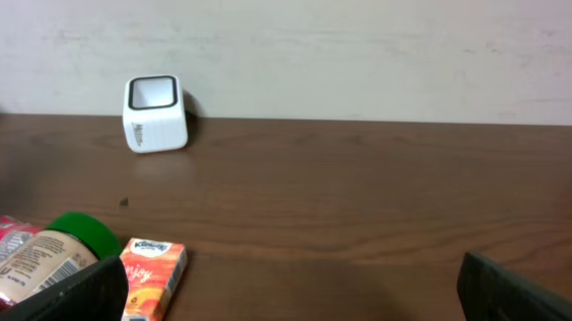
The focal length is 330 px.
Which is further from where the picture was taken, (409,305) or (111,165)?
(111,165)

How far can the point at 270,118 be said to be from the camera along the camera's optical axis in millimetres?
607

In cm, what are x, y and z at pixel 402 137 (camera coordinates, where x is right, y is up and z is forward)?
(19.2, 3.8, 54.2)

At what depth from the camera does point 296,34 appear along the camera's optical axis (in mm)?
534

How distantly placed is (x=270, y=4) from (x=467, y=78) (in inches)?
13.69

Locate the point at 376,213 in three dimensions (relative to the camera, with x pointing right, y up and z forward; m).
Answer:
(0.104, -0.060, 0.374)

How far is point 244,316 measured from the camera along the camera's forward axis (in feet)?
0.865

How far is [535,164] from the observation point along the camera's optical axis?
467 mm

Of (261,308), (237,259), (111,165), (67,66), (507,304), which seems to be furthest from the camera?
(67,66)

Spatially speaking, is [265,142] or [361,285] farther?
[265,142]

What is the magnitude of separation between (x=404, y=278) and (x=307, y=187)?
164mm

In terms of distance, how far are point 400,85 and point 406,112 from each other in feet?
0.175

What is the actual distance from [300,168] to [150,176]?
0.667ft

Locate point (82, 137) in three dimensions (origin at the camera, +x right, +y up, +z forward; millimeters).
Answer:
(-338, 39, 547)

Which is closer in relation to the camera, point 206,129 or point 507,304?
point 507,304

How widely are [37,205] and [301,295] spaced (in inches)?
13.23

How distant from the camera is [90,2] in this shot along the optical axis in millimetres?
531

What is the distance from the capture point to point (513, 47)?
0.520 metres

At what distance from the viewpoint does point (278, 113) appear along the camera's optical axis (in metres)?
0.606

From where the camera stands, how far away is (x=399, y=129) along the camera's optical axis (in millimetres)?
570

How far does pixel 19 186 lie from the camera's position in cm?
42.4

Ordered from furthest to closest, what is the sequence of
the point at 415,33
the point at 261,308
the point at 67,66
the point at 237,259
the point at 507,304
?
1. the point at 67,66
2. the point at 415,33
3. the point at 237,259
4. the point at 261,308
5. the point at 507,304

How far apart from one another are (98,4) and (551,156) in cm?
74.4
